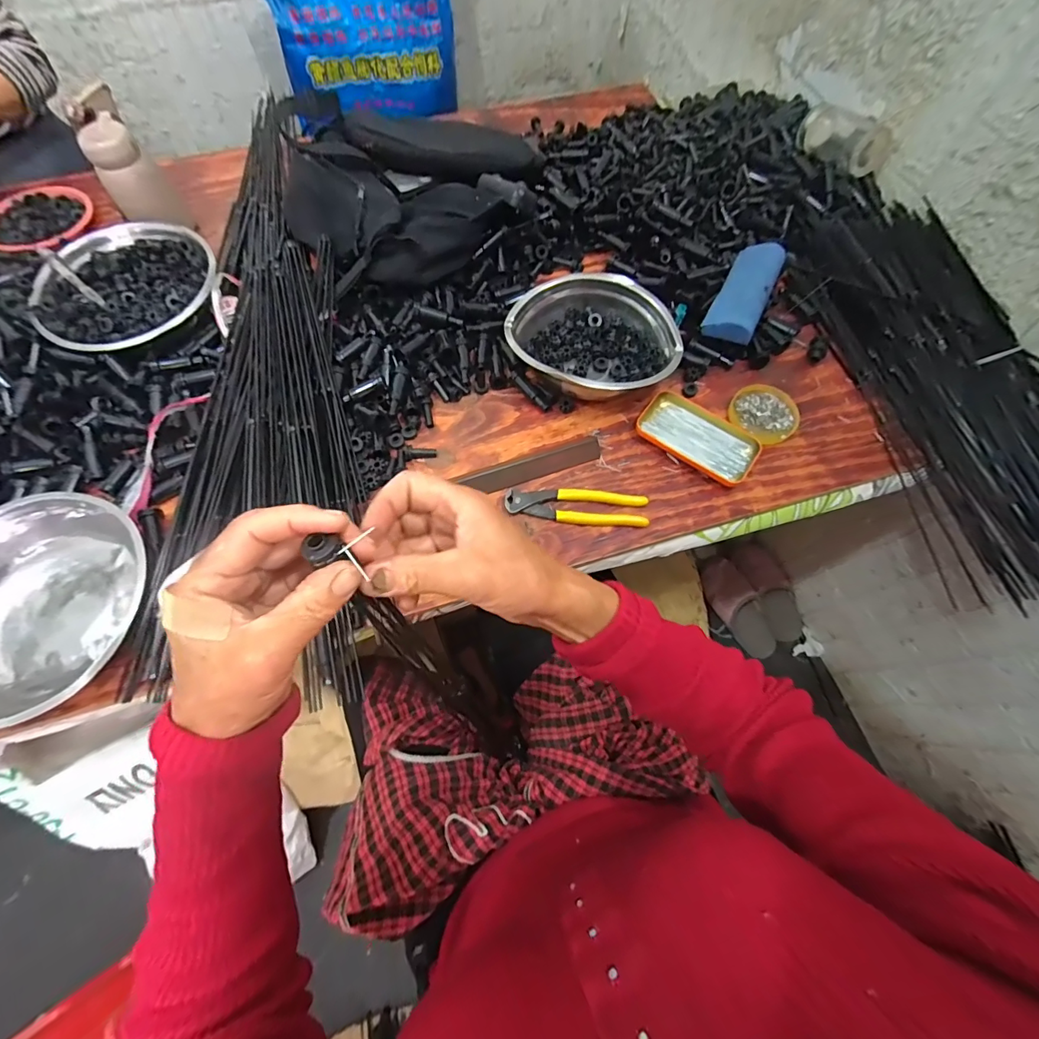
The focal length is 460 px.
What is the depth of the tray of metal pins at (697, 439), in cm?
56.6
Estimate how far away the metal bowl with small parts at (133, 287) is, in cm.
61.3
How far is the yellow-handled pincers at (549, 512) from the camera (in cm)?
53.6
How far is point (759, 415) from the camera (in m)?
0.582
